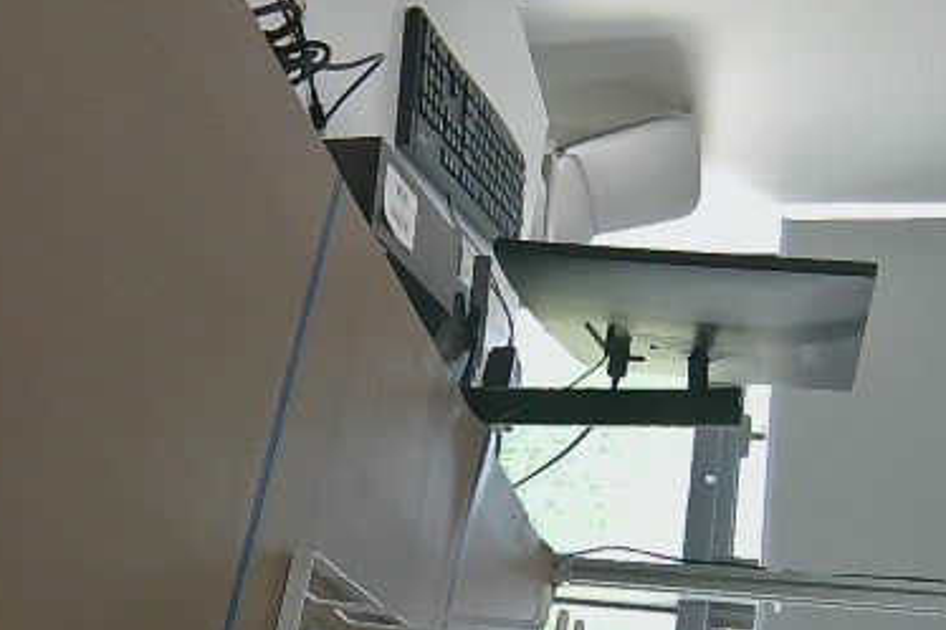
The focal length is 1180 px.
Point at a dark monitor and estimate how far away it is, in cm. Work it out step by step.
Pixel: (770, 320)
Edges: (526, 308), (864, 329)
Apparent span = sqrt((864 - 526)^2 + (329 - 308)^2) = 339 px
Actual span ≈ 31.7 cm
Depth = focal length * actual span / apparent span = 1180 * 31.7 / 339 = 110.3 cm
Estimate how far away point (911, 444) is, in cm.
264.1
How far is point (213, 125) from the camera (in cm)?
62.4
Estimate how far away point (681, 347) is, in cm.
121.9
